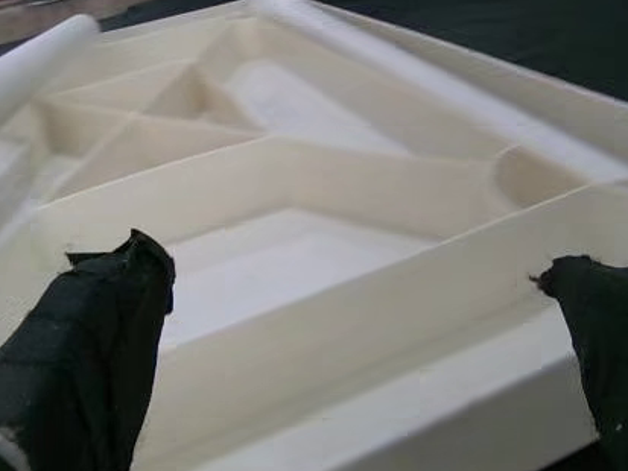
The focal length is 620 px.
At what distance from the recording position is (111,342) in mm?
78

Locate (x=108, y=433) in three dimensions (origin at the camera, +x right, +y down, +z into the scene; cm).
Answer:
(-2.5, 2.4, 7.7)

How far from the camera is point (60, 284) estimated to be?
3.18 inches

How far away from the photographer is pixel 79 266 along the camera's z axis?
0.087 meters

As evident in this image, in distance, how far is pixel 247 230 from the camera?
24.0 centimetres

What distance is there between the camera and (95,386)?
0.238 feet

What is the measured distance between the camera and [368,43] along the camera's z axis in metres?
0.319

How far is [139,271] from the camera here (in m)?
0.091

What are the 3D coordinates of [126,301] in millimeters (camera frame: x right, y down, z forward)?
(-25, 9, 85)

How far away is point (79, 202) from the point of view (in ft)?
0.702

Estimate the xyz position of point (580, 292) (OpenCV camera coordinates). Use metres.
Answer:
(0.040, 0.009, 0.093)

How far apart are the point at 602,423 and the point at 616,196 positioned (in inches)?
3.31

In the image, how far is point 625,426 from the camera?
0.080 m
